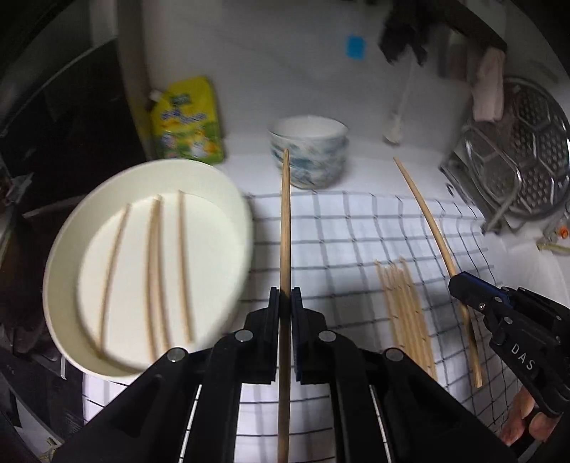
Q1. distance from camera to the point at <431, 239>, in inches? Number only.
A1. 12.2

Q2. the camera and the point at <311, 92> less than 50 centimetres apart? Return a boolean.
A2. true

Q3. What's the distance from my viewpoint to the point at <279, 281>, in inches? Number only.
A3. 10.2

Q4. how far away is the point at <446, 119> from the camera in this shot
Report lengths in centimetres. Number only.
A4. 34.8

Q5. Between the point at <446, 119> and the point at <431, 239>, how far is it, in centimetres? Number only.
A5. 31.0

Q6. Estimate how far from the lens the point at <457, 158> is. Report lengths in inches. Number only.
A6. 16.4

